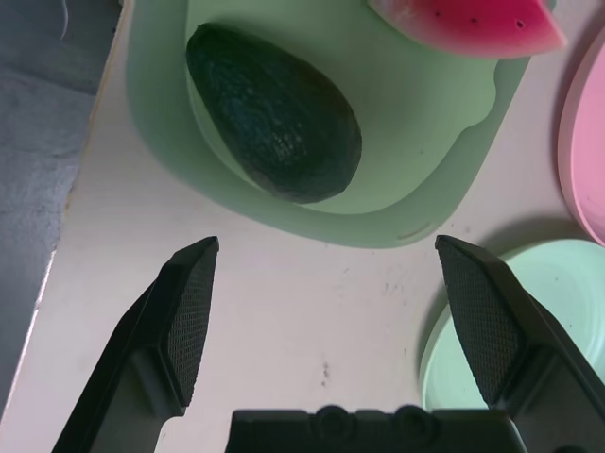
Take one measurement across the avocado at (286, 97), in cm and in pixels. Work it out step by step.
Actual size ~ 5.5 cm
Edges: (223, 141), (321, 73)
Size in the image = sqrt((321 - 223)**2 + (141 - 73)**2) = 119 px
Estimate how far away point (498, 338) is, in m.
0.088
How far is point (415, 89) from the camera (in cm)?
22.7
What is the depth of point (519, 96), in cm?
24.5
